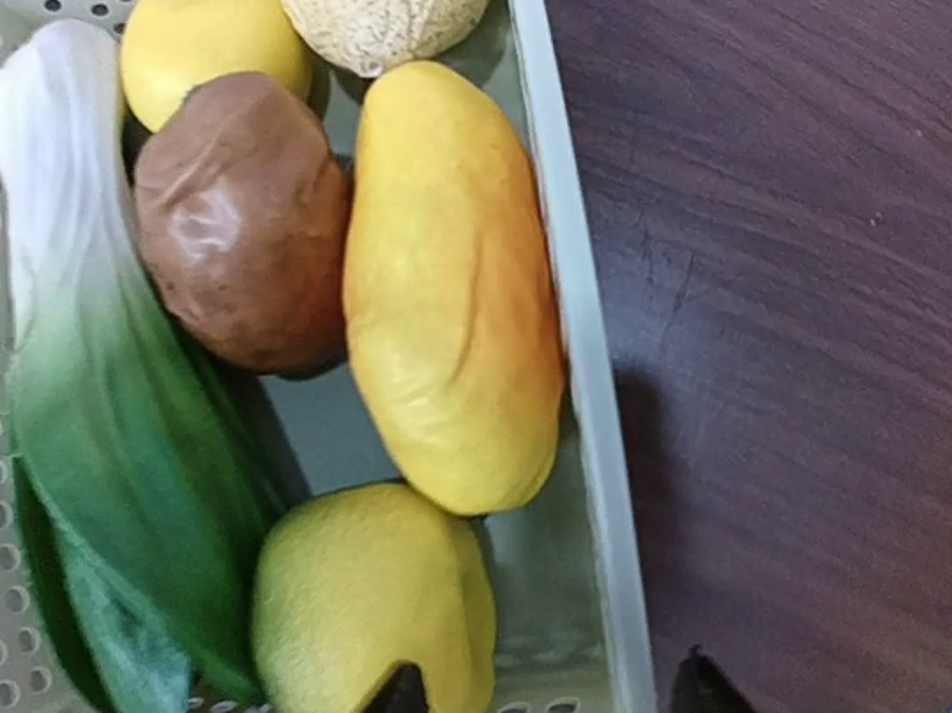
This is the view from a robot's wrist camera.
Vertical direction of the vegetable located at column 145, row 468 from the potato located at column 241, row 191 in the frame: down
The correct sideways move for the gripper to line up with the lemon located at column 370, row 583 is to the left.
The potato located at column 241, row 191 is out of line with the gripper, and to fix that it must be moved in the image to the right.
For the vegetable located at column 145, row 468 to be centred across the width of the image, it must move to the right.
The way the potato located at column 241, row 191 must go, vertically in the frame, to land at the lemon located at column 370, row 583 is down.
